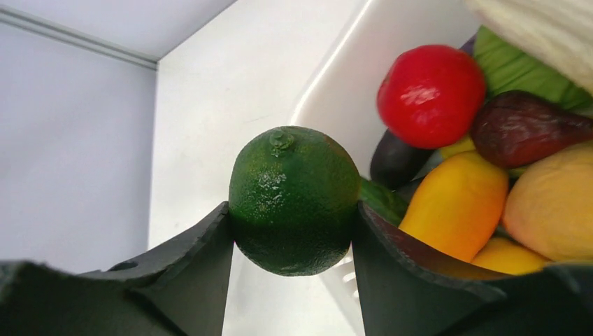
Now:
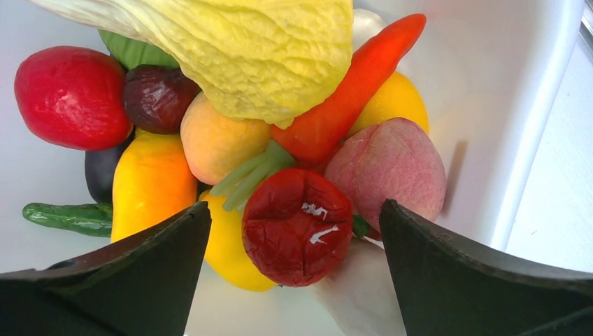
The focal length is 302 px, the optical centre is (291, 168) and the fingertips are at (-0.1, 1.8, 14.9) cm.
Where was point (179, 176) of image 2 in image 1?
[492, 218]
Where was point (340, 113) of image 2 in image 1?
out of view
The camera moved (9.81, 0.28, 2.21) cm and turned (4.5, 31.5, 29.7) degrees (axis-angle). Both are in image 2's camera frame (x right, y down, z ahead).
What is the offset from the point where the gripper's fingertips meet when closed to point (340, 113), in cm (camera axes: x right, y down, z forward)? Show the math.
In image 1: out of view, so can't triangulate
Depth ≈ 18.0 cm
Right of the camera = (x − centre x) × depth ÷ focal length = (340 − 291) × 18.0 ÷ 302 = 2.9 cm
Down from the camera = (y − centre y) × depth ÷ focal length = (113 − 168) × 18.0 ÷ 302 = -3.3 cm
From the fingertips = (right, down, depth) − fingertips = (2.9, -3.3, 18.0) − (-0.1, 1.8, 14.9) = (3.0, -5.1, 3.1) cm
Would closing now pinch that exact spot? no
